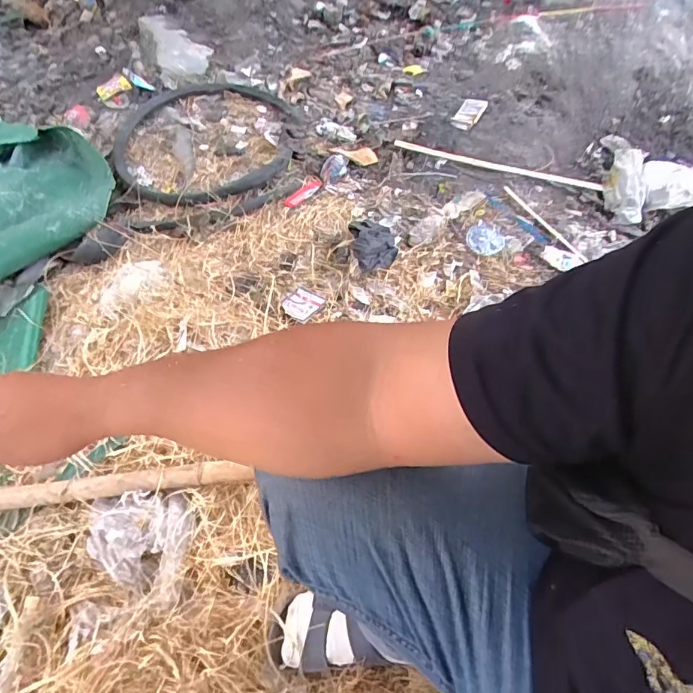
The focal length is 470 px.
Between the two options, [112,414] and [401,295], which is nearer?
[112,414]

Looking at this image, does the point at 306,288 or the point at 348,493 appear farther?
the point at 306,288

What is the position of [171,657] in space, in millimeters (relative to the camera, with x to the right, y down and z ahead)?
(-235, 416, 625)

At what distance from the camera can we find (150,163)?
129.8cm

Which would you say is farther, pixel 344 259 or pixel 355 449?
pixel 344 259

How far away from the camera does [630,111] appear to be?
1461 millimetres

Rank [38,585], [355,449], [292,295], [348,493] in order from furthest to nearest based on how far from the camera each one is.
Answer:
[292,295] > [38,585] > [348,493] > [355,449]

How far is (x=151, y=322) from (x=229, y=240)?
1.007ft

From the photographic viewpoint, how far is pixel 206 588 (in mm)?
666

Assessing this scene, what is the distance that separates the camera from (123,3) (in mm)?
2040

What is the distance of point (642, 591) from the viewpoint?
0.248 meters

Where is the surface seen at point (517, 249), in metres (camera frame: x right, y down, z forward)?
(0.402, -0.229, 1.101)

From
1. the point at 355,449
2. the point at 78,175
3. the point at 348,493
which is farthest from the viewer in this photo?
the point at 78,175

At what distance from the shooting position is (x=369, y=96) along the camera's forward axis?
1.549 m

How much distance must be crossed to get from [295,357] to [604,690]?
0.268 meters

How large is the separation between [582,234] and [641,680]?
3.537 feet

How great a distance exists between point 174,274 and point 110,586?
0.583 m

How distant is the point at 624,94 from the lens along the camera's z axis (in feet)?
4.948

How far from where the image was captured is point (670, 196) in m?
1.170

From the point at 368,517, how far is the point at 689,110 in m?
1.744

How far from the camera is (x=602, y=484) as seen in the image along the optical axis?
0.916ft

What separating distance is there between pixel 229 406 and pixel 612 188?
4.069ft

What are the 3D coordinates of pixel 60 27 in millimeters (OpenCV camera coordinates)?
(-1222, -1363, 1995)
